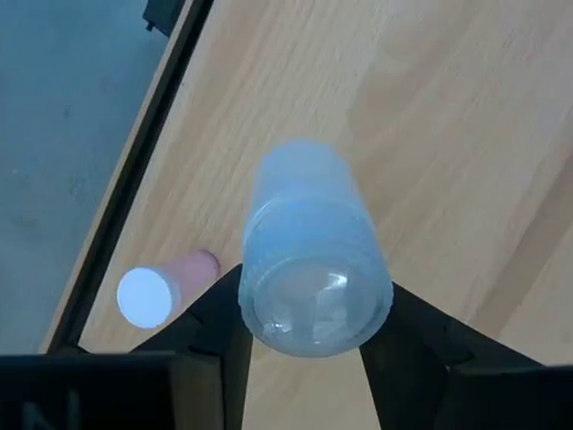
Say which is more distant from the camera: the spot at (256, 40) or the whitish bottle at (309, 258). Answer: the spot at (256, 40)
Say which is more distant from the camera: the spot at (384, 222) or the spot at (315, 348). Answer: the spot at (384, 222)
Say which is more distant from the camera: the spot at (68, 190) or the spot at (356, 395). Answer: the spot at (68, 190)
Say which is more distant from the camera: the spot at (455, 96) or the spot at (128, 56). Answer: the spot at (128, 56)
